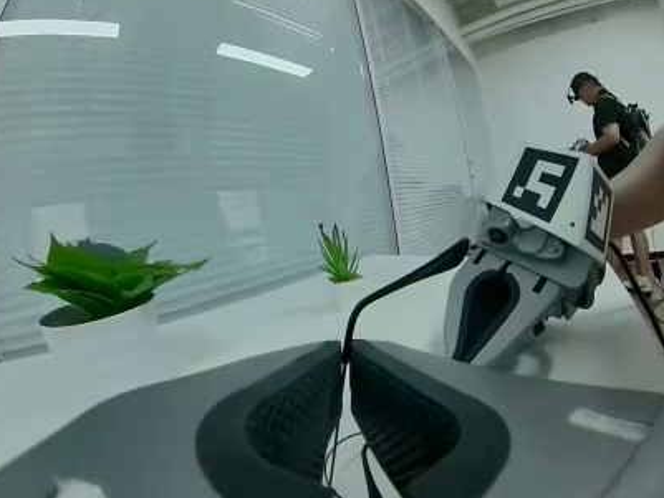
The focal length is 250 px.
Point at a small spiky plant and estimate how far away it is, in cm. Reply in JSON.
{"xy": [340, 250], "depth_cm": 37.1}
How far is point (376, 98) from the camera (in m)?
0.904
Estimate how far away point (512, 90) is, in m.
2.249
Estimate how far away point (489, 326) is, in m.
0.170
